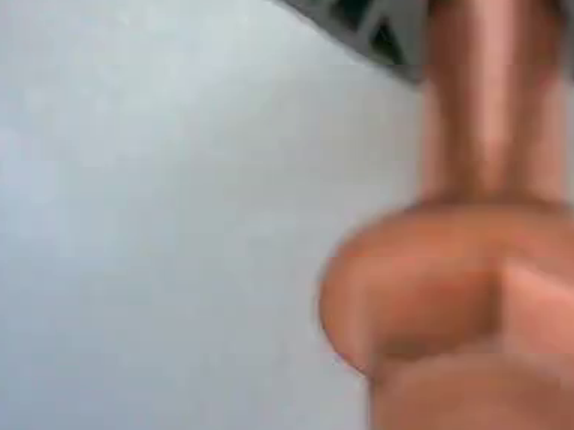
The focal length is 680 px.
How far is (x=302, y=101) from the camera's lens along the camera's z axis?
129 mm

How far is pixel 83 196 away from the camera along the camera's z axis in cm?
15.0

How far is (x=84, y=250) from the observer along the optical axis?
0.158m

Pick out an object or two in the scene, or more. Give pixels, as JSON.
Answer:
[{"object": "held bolt", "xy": [493, 330]}]

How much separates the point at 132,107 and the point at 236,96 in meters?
0.022

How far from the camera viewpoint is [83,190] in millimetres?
149

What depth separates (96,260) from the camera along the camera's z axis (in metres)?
0.159

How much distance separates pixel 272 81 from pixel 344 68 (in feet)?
0.046

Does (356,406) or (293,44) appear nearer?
(293,44)

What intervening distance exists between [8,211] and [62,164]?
20 mm

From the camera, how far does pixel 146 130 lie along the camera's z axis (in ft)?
0.454

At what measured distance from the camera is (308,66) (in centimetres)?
12.5

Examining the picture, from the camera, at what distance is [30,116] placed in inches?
5.57

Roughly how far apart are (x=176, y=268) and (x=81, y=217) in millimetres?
24

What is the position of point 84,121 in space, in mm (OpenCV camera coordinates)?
(-41, -19, 140)

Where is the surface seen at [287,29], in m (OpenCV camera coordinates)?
(0.000, -0.033, 0.122)
